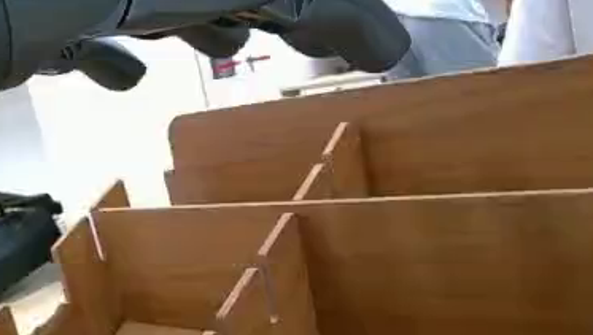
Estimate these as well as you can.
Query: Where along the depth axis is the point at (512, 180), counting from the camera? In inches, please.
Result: 8.8 in.
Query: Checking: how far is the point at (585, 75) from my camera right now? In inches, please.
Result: 8.1 in.
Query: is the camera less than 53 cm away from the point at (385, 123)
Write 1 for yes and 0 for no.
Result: 1
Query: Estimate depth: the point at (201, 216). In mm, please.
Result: 239 mm.
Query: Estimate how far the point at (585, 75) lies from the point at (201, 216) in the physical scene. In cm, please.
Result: 12.8 cm.
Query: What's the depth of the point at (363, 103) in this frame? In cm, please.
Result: 24.1 cm.
